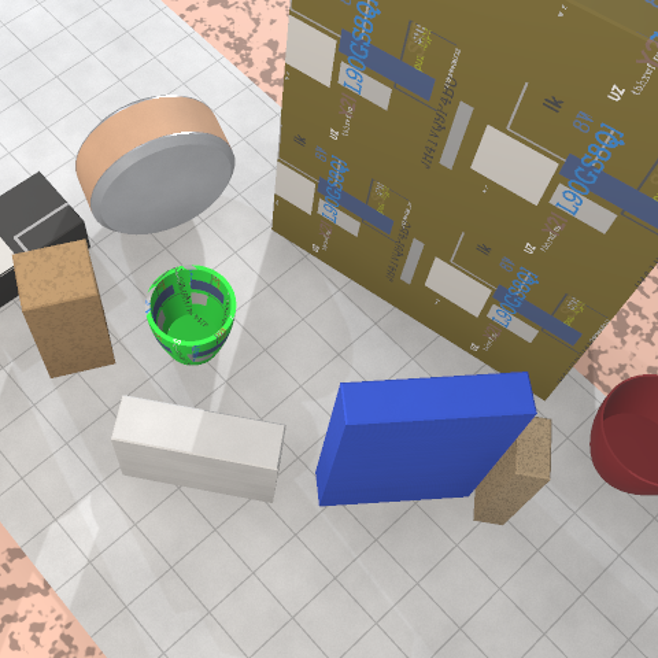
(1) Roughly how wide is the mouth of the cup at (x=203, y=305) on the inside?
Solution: 42 mm.
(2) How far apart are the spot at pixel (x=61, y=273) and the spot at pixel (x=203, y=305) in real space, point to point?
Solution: 99 mm.
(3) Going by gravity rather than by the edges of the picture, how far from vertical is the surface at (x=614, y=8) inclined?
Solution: 90 degrees.
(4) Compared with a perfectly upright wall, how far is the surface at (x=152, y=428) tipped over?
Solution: 90 degrees.
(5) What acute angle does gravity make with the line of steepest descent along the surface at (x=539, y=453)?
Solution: 90 degrees.
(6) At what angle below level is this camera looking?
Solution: 63 degrees.
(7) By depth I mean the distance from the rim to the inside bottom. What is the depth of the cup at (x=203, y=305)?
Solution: 39 mm.
